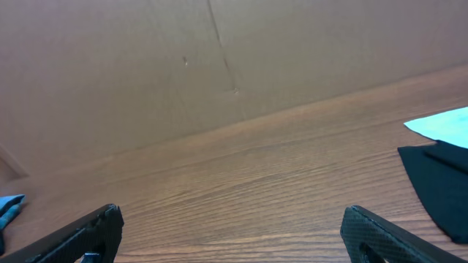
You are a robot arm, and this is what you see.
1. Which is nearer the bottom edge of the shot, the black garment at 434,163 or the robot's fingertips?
the robot's fingertips
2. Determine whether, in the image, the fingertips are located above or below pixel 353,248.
above
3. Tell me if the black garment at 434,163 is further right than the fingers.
yes
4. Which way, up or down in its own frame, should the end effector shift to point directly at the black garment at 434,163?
down
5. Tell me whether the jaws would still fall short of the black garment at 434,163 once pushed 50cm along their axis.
no
